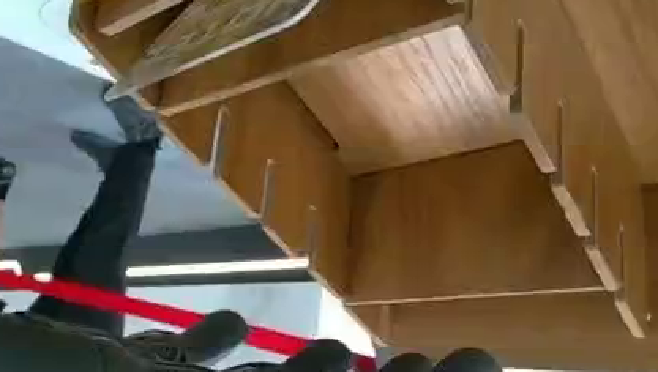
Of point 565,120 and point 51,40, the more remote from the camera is point 51,40.
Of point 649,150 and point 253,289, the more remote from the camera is point 253,289.
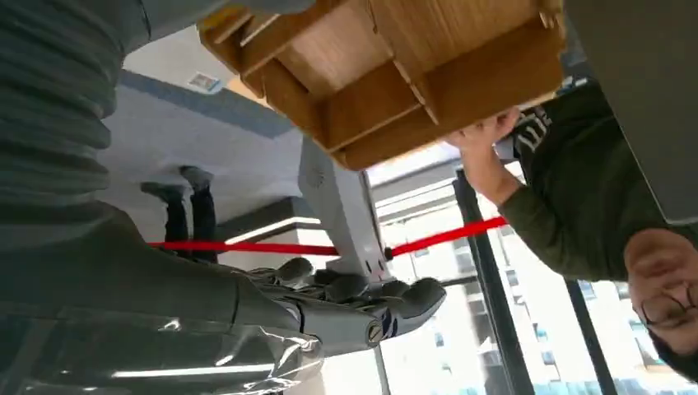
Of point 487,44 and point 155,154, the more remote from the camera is point 155,154.
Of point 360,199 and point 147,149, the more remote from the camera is point 147,149.
